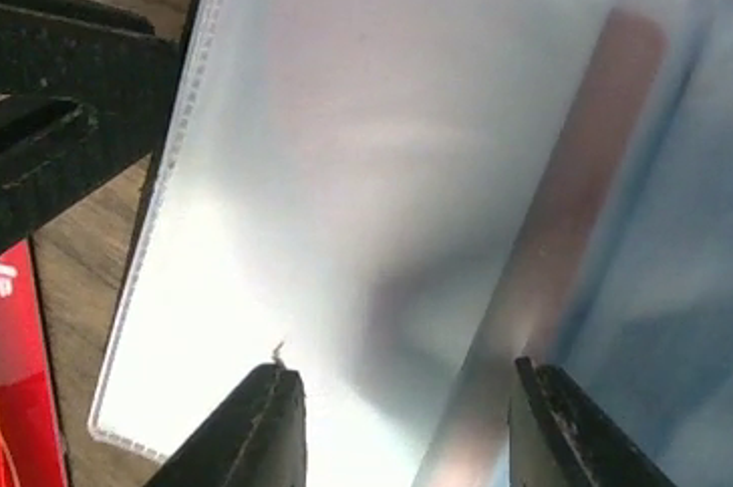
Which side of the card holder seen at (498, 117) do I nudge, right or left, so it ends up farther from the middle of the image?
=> left
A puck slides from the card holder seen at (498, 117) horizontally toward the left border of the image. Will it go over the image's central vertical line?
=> yes
